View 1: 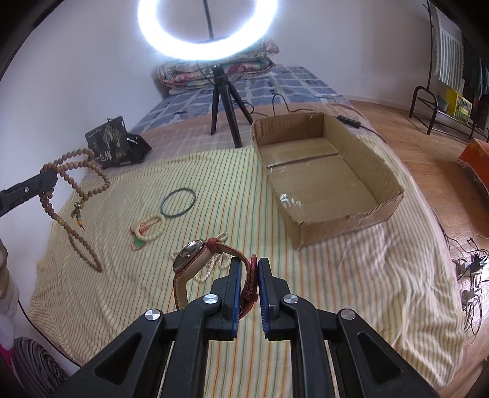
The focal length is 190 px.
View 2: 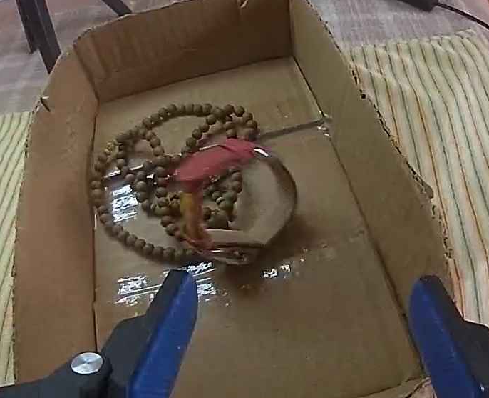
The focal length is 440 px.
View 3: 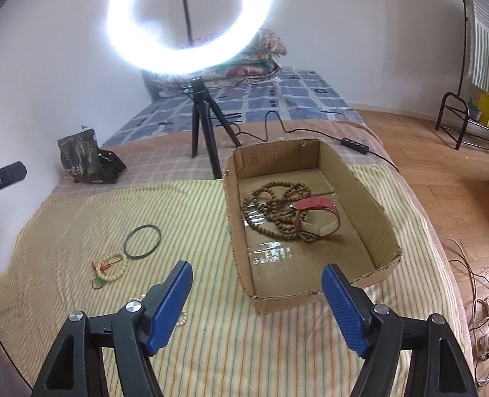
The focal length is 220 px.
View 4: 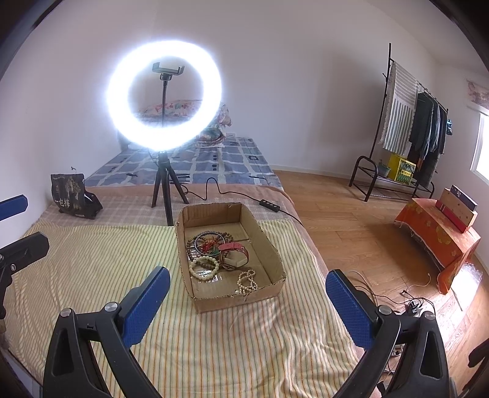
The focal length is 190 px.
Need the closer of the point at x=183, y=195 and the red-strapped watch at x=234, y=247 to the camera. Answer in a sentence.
In this photo, of the point at x=183, y=195 and the red-strapped watch at x=234, y=247, the one closer to the camera is the red-strapped watch at x=234, y=247.
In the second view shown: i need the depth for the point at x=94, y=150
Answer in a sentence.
The estimated depth of the point at x=94, y=150 from the camera is 290 mm.
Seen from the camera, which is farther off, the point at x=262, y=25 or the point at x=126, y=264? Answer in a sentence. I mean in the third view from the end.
Between the point at x=126, y=264 and the point at x=262, y=25, the one that lies farther from the camera is the point at x=262, y=25.
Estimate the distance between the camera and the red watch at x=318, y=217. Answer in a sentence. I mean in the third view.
The camera sees the red watch at x=318, y=217 at a depth of 303 mm.
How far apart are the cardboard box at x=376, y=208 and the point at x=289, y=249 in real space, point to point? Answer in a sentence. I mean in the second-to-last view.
The cardboard box at x=376, y=208 and the point at x=289, y=249 are 124 mm apart.
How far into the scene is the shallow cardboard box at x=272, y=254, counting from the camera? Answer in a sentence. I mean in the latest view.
The shallow cardboard box at x=272, y=254 appears at a camera distance of 363 mm.
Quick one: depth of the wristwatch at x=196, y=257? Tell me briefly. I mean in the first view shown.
The depth at the wristwatch at x=196, y=257 is 112 mm.
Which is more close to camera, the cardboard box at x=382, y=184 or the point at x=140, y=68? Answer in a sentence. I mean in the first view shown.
Between the cardboard box at x=382, y=184 and the point at x=140, y=68, the one that comes first in depth is the cardboard box at x=382, y=184.
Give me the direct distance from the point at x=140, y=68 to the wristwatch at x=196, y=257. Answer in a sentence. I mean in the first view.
The distance of the point at x=140, y=68 from the wristwatch at x=196, y=257 is about 1215 mm.
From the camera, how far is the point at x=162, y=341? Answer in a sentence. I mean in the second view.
The point at x=162, y=341 has a depth from the camera of 90 mm.
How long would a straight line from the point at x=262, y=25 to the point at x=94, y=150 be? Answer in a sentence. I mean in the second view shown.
distance from the point at x=262, y=25 to the point at x=94, y=150 is roughly 146 mm
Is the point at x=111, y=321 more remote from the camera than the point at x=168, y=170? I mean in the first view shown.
no
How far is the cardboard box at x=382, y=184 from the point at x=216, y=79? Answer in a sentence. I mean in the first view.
A straight line from the cardboard box at x=382, y=184 to the point at x=216, y=79 would be 375 mm long.
